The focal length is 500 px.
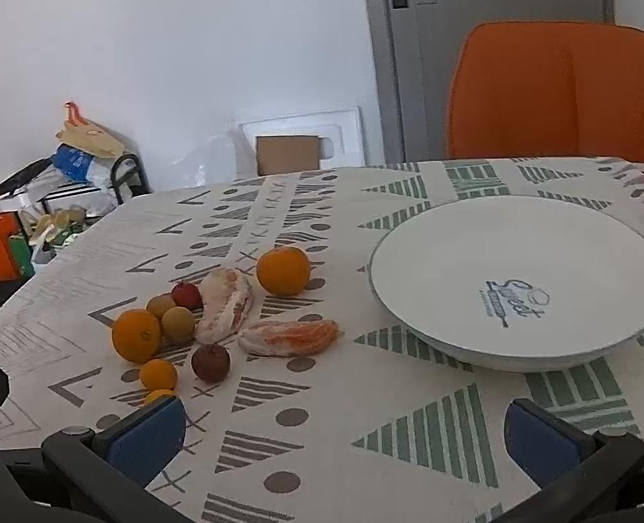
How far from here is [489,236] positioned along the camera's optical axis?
385mm

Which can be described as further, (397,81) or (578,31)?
(397,81)

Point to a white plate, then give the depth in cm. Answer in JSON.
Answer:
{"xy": [519, 278], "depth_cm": 35.2}

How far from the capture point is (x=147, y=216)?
606mm

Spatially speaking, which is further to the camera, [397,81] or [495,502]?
[397,81]

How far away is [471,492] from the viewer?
0.214 m

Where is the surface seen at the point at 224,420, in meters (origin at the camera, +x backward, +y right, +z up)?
(-0.287, -0.059, -0.095)

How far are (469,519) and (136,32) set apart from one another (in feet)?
6.488

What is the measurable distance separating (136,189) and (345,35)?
1032 millimetres

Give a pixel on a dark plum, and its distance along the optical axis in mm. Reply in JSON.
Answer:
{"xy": [209, 361], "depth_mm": 313}

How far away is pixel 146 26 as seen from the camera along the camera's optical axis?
169.2cm

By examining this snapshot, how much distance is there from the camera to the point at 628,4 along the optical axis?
1261 mm

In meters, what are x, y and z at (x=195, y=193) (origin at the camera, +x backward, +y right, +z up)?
(-0.646, -0.167, 0.091)

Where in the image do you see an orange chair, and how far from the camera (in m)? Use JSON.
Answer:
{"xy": [576, 90], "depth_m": 0.754}

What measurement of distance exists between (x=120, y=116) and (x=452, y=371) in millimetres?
1961

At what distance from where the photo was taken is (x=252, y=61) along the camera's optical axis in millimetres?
1717

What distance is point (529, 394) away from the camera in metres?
0.262

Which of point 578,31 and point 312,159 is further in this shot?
point 312,159

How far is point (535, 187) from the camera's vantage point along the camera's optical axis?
48.6cm

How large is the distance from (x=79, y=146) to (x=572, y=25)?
1.782 m
